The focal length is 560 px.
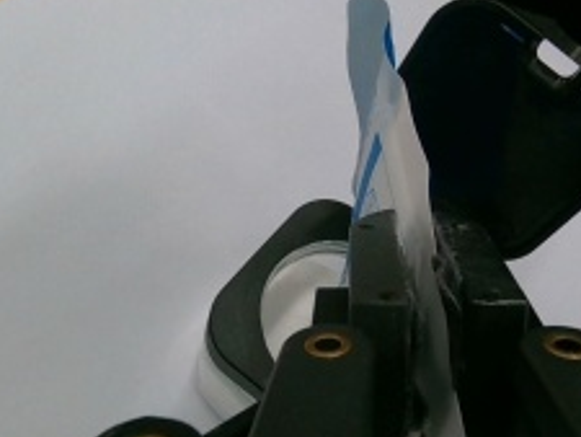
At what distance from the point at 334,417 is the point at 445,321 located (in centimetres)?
3.2

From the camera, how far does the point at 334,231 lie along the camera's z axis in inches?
7.90

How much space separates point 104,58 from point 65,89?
28 millimetres

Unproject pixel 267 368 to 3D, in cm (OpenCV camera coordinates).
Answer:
(-0.7, 4.6, 17.3)

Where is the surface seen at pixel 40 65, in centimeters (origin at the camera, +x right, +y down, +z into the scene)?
(-12.5, -7.7, 30.5)

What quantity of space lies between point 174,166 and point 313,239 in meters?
0.12

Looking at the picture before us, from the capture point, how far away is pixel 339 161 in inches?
12.50

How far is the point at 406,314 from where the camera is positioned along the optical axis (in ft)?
0.26

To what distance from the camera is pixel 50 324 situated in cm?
24.6

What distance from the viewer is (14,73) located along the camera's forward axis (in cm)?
30.0

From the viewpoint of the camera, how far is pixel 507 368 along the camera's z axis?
7.9 centimetres

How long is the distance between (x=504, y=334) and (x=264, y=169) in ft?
0.77

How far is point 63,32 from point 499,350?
0.30 m

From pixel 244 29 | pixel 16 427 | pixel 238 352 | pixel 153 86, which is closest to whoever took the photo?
pixel 238 352

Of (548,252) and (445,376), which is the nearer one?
(445,376)

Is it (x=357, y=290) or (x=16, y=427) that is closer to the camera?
(x=357, y=290)

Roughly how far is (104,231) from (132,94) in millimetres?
81

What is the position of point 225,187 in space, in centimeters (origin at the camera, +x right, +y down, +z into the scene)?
(-3.2, -1.5, 29.4)

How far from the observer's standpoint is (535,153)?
0.17 metres

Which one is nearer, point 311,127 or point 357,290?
point 357,290

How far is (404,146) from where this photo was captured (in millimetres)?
114

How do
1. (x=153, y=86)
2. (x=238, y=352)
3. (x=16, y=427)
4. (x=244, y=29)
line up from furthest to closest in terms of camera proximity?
(x=244, y=29), (x=153, y=86), (x=16, y=427), (x=238, y=352)

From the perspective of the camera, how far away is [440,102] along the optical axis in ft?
0.59
